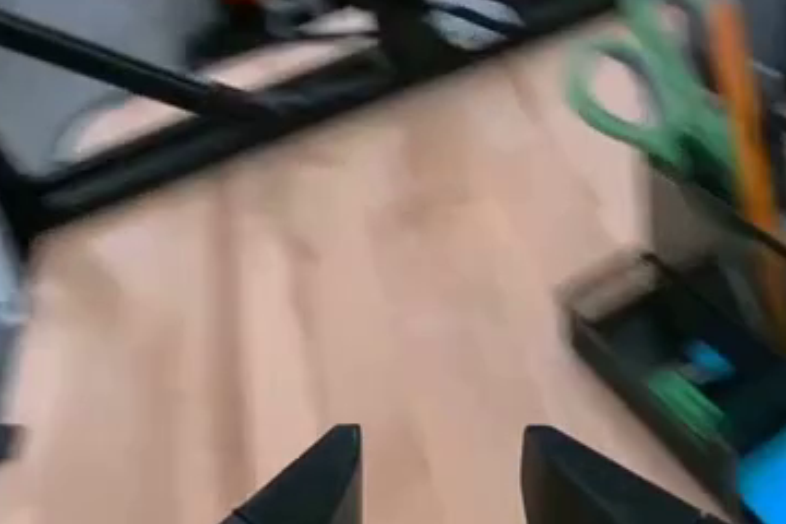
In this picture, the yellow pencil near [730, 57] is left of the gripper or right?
right
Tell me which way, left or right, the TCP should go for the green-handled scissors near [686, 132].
right
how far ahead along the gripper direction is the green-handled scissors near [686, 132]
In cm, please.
~20.5 centimeters
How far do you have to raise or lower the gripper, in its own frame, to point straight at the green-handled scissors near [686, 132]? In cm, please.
up 3.1 centimeters
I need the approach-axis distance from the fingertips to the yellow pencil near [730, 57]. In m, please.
~0.191 meters
